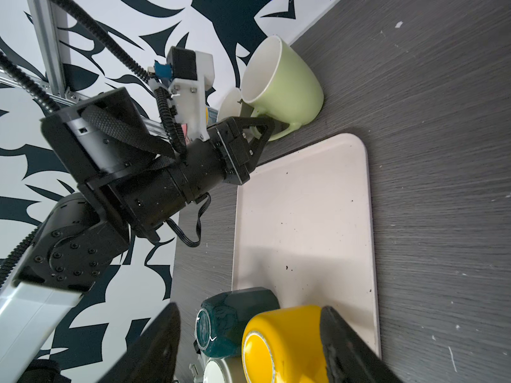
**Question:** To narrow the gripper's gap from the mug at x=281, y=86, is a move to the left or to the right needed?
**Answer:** right

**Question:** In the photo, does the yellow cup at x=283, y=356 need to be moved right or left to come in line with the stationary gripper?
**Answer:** left

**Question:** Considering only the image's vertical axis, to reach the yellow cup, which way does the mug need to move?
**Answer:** down

